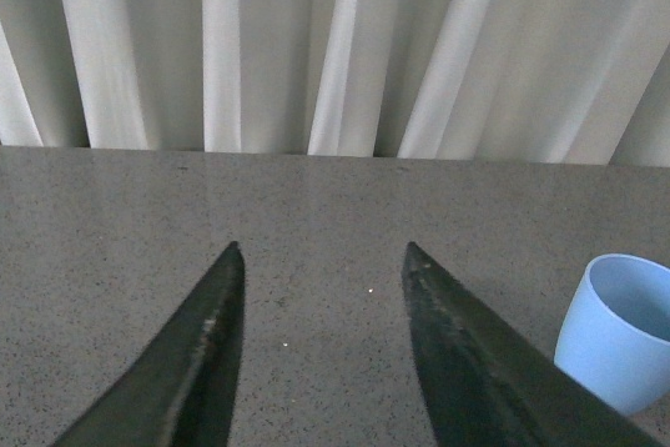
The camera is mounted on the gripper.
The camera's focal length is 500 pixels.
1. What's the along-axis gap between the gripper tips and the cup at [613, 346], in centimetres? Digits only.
13.2
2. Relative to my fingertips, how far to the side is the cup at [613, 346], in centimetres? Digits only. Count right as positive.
+20.9
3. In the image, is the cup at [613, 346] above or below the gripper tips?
below
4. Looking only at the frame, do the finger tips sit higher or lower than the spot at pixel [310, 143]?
lower
